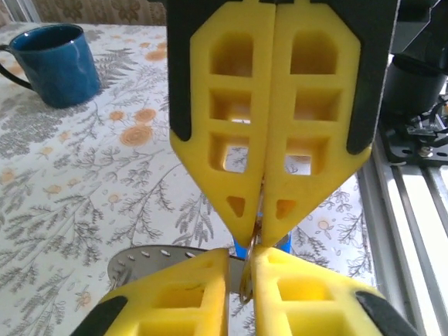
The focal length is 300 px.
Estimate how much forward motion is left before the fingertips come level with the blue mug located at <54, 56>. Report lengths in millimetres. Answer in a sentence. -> The approach depth from the fingertips to the blue mug located at <54, 56> is about 304 mm.
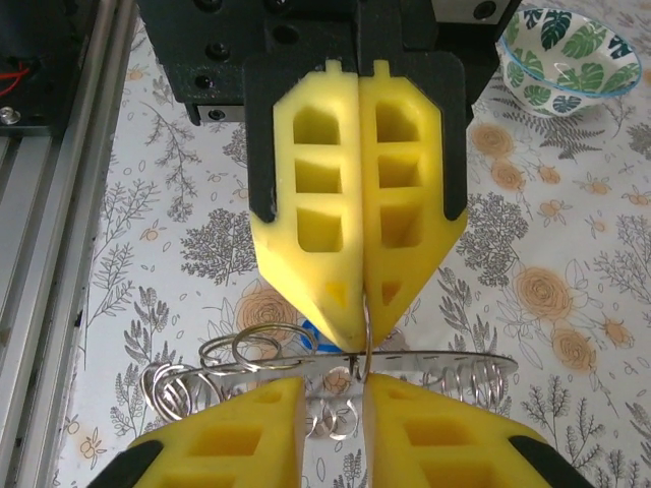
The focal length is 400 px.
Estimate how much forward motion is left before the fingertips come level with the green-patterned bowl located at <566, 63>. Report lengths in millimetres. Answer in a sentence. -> The approach depth from the fingertips to the green-patterned bowl located at <566, 63> is about 358 mm.
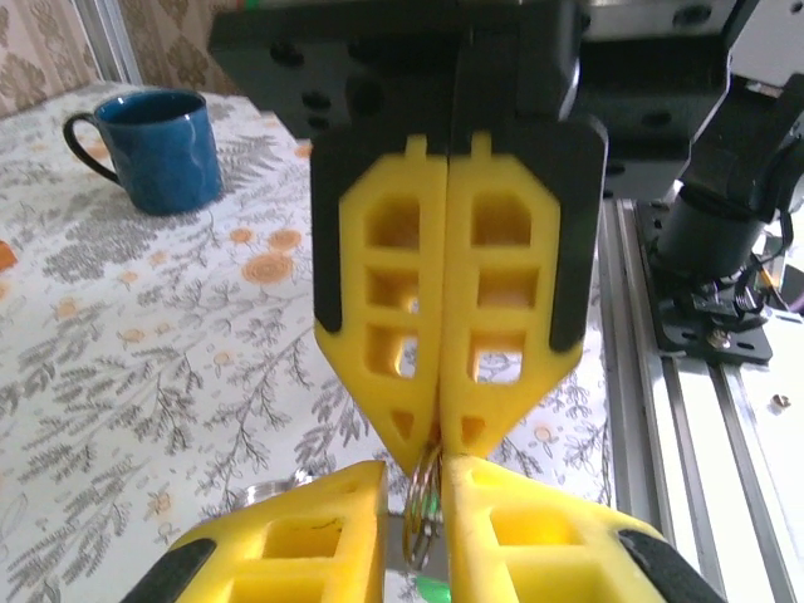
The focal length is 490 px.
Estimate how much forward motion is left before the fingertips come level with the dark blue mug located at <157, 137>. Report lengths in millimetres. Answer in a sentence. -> The approach depth from the fingertips to the dark blue mug located at <157, 137> is about 334 mm.
